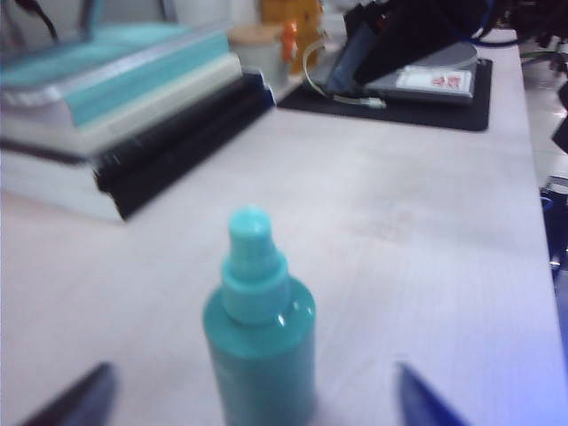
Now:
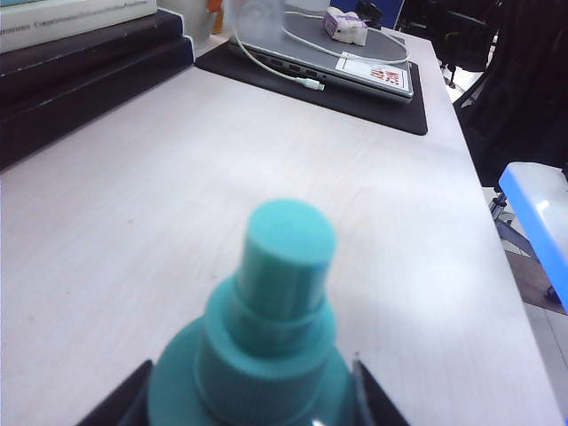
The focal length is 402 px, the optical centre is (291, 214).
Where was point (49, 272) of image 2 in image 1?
[177, 265]
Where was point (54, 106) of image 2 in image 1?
[176, 158]
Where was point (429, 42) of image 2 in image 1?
[513, 31]
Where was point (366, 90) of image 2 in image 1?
[428, 99]
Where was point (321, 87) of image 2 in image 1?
[383, 105]
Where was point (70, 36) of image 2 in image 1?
[183, 108]
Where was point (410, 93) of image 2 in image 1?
[470, 93]
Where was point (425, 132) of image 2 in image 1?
[485, 128]
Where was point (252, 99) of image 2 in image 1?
[321, 127]
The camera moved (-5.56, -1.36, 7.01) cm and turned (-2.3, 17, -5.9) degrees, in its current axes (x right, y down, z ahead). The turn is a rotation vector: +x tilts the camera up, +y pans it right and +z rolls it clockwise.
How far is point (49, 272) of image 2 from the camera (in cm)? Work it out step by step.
In image 1: (177, 265)
Lens distortion: small
Without the rotation = (177, 265) rotated by (2.3, -17, 5.9) degrees = (28, 234)
Shift in y = 234 - 272 = -38 px
Pixels from centre = 234 - 214 = 20 px
Depth = (focal length * move down - pixels from centre * move ahead) / shift = (402 * (-1.36) - 20 * 7.01) / (-38) = (-546.72 - 140.2) / (-38) = -686.92 / (-38) = 18.1 cm
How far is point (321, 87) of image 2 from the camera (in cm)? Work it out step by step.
In image 1: (383, 105)
Lens distortion: small
Without the rotation = (383, 105) rotated by (2.3, -17, 5.9) degrees = (274, 94)
Shift in x = 274 - 321 = -47 px
Pixels from centre = 274 - 291 = -17 px
Depth = (focal length * move right - pixels from centre * move ahead) / shift = (402 * (-5.56) - (-17) * 7.01) / (-47) = (-2235.12 - (-119.17)) / (-47) = -2115.95 / (-47) = 45.0 cm
